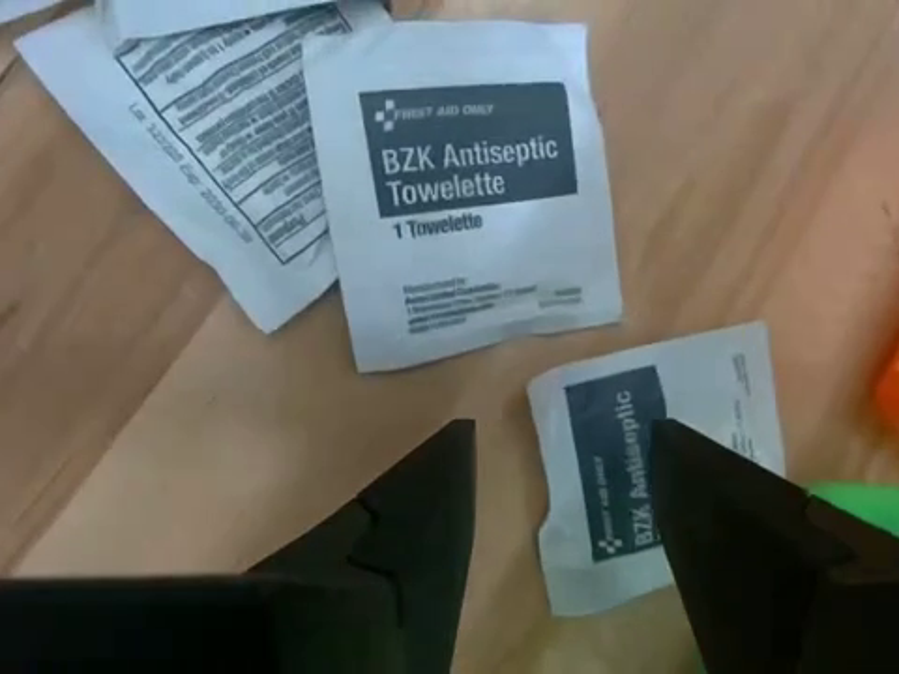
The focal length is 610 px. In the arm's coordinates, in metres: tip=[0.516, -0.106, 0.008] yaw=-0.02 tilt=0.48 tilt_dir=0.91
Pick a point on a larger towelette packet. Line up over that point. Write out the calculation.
Larger towelette packet: at (463, 197)
Where the gripper would land: (554, 435)
Gap right in the image ≈ -0.019 m
Gap up in the image ≈ 0.044 m
Image right, in the arm's axes = (cos(yaw), sin(yaw)) = (cos(-0.02), sin(-0.02)) = (1.000, -0.020)
Image up, in the arm's axes = (-sin(yaw), cos(yaw)) = (0.020, 1.000)
Move = gap right × image right + gap up × image up = -0.019 × (1.000, -0.020) + 0.044 × (0.020, 1.000) = (-0.018, 0.044) m
Goal = tip + move = (0.516, -0.106) + (-0.018, 0.044) = (0.498, -0.062) m
Distance to move = √((-0.018)² + 0.044²) = 0.048 m
Lined up before moving (within 0.02 m)? 0.048 ≥ 0.02, so no
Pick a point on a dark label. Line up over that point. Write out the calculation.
Dark label: at (609, 450)
Where the gripper would land: (554, 435)
Gap right in the image ≈ 0.012 m
Gap up in the image ≈ -0.004 m
Image right, in the arm's axes = (cos(yaw), sin(yaw)) = (cos(-0.02), sin(-0.02)) = (1.000, -0.020)
Image up, in the arm's axes = (-sin(yaw), cos(yaw)) = (0.020, 1.000)
Move = gap right × image right + gap up × image up = 0.012 × (1.000, -0.020) + (-0.004) × (0.020, 1.000) = (0.012, -0.004) m
Goal = tip + move = (0.516, -0.106) + (0.012, -0.004) = (0.528, -0.110) m
Distance to move = √(0.012² + (-0.004)²) = 0.013 m
Lined up before moving (within 0.02 m)? 0.013 < 0.02, so yes
